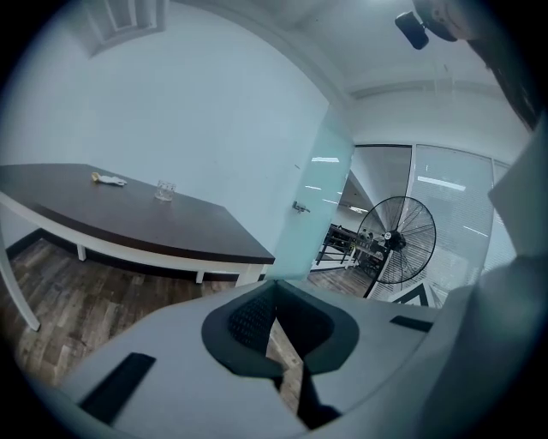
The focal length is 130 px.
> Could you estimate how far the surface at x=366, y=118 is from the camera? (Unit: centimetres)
173.7 cm
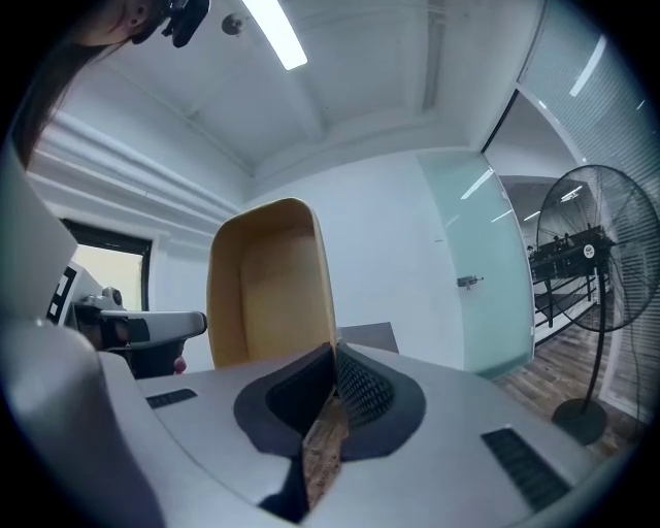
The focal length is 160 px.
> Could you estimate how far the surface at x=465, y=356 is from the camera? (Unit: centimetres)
113.2 cm
